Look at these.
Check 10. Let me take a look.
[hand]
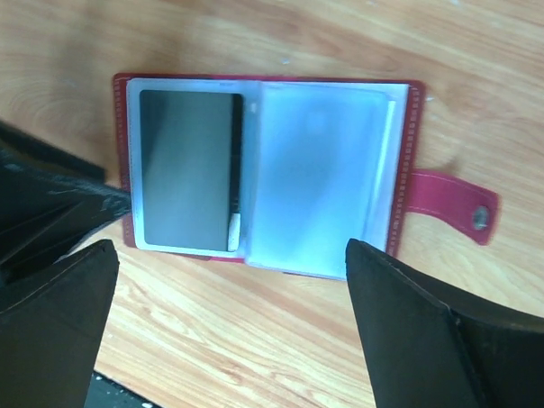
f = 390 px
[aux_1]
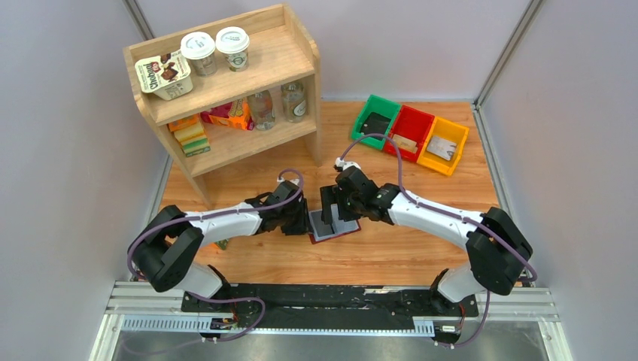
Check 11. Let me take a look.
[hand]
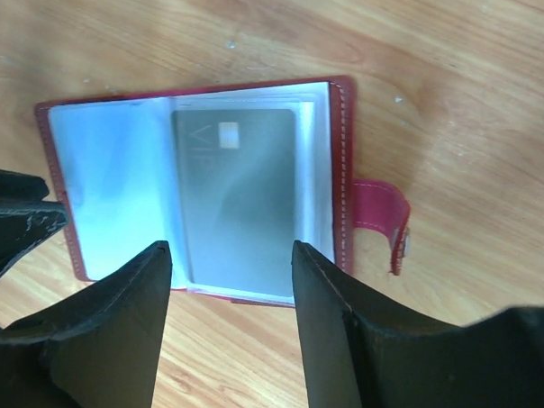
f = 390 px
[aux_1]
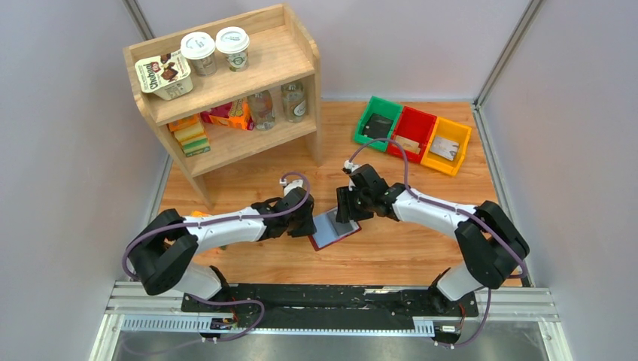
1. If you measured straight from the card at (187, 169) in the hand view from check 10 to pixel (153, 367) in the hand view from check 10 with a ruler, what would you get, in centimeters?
around 15.3 cm
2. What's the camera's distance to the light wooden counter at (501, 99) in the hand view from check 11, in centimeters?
around 14.0 cm
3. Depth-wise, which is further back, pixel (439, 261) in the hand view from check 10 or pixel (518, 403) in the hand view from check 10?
pixel (439, 261) in the hand view from check 10
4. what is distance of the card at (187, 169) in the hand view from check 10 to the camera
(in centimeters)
around 20.2 cm
